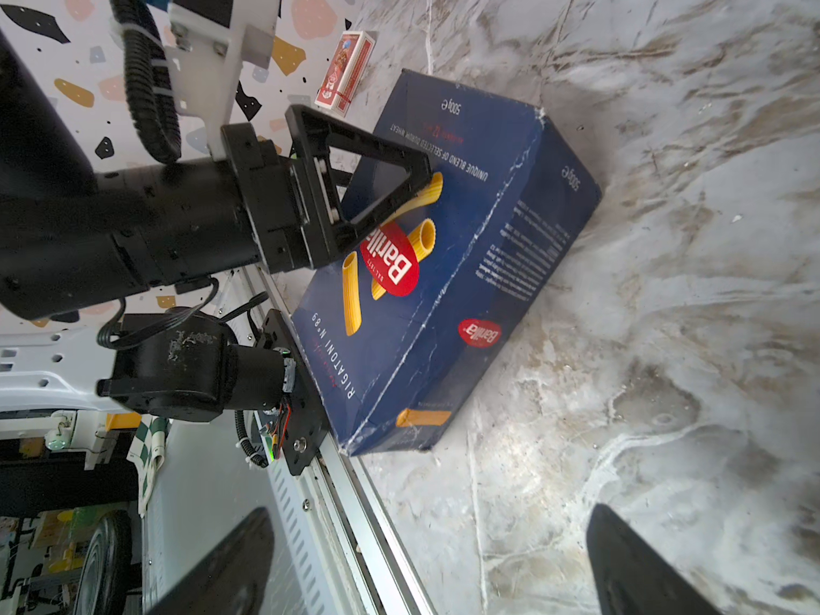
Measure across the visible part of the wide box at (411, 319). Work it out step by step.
Actual span ≈ 18.7 cm
Opposite edges: (347, 452), (517, 102)
Span in pixels = √((517 − 347)² + (452 − 102)²) = 389 px
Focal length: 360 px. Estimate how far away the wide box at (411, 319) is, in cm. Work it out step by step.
Distance from the camera = focal length × actual span ÷ span in pixels = 360 × 18.7 ÷ 389 = 17.3 cm
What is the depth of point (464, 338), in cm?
20.3
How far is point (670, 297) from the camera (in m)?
0.175
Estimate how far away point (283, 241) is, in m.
0.173
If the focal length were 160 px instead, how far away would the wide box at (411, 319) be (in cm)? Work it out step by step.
Distance from the camera = focal length × actual span ÷ span in pixels = 160 × 18.7 ÷ 389 = 7.7 cm
